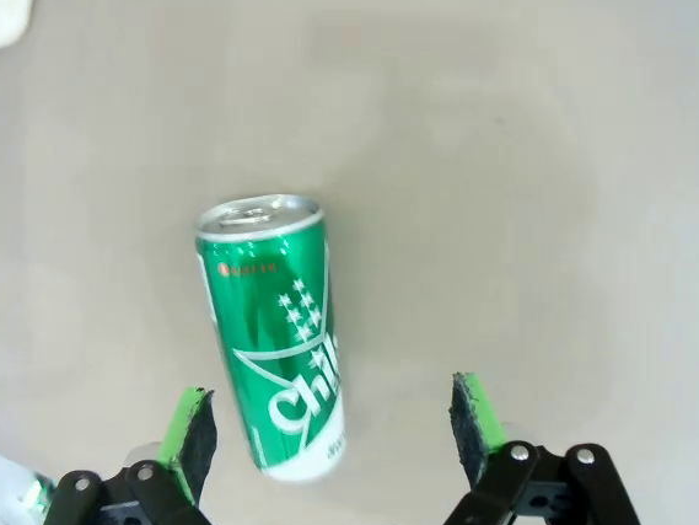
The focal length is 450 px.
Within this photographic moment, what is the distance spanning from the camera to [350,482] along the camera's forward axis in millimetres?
269

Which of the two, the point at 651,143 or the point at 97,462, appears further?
the point at 97,462

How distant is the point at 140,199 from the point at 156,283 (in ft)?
0.15

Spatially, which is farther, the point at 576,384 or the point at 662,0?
the point at 576,384

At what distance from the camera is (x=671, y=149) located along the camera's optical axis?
0.18m

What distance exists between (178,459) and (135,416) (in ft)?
0.61

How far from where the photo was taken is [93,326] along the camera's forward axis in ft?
0.73

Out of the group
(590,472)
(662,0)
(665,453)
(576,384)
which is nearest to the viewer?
(590,472)

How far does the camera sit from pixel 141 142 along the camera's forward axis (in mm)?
183

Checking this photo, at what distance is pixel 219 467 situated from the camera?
10.51 inches

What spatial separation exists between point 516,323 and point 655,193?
10.3 cm

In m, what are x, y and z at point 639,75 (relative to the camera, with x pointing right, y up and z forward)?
(0.138, 0.089, 0.166)

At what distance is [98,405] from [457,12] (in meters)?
0.30

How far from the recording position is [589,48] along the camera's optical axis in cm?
16.3

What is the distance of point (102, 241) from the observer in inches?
7.99

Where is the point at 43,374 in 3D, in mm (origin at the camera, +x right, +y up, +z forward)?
(-205, -74, 241)

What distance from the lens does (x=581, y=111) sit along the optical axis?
175mm

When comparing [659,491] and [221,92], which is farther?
[659,491]

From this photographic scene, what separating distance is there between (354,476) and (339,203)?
181mm

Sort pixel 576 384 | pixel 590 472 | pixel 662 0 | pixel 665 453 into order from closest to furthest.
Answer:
pixel 590 472 < pixel 662 0 < pixel 576 384 < pixel 665 453

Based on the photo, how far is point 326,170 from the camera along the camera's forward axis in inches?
7.44

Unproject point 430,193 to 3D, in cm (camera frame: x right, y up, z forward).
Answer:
(3.6, 3.1, 19.3)

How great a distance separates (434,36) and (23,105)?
20.2 centimetres
